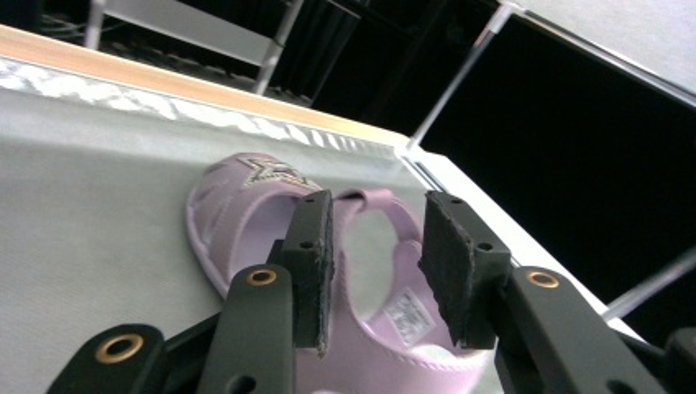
Who's closer to the camera, the point at (x=338, y=222) or the point at (x=572, y=20)? Reply in plain English. From the camera's viewpoint, the closer of the point at (x=338, y=222) and the point at (x=572, y=20) is the point at (x=338, y=222).
depth of the pink sandal at (x=247, y=197)
A rough figure will do. Reply in plain English. From the lens, the pink sandal at (x=247, y=197) is about 159 millimetres away.
Tell me the distance from the camera to the point at (x=508, y=158). A rough figure will do. Reply in plain English. The point at (x=508, y=158) sits 980 millimetres from the camera.
How big is the depth gap between the point at (x=522, y=160) and the point at (x=189, y=212)? A rough figure will do. Reply in plain English. Subtracting the depth of the point at (x=189, y=212) from that of the point at (x=522, y=160) gives 776 millimetres.
Compare the depth of the point at (x=634, y=125) and the point at (x=219, y=58). Which is farther? Reply in plain English. Checking the point at (x=634, y=125) against the point at (x=219, y=58), the farther from the camera turns out to be the point at (x=219, y=58).
how far between the pink sandal at (x=247, y=197) and the point at (x=189, y=212)
A rough figure will do. Reply in plain English. The point at (x=189, y=212) lies at a distance from the pink sandal at (x=247, y=197) of about 36 millimetres.
How far are the point at (x=338, y=222) and the point at (x=508, y=158) from each other? A rough figure will do. Reply in plain English. The direct distance between the point at (x=338, y=222) and the point at (x=508, y=158) works out to 986 millimetres.
How much is the distance from the point at (x=634, y=125) to the point at (x=219, y=58)? A rough figure will do. Reply in plain English. The segment joining the point at (x=634, y=125) and the point at (x=219, y=58) has a length of 1625 millimetres.
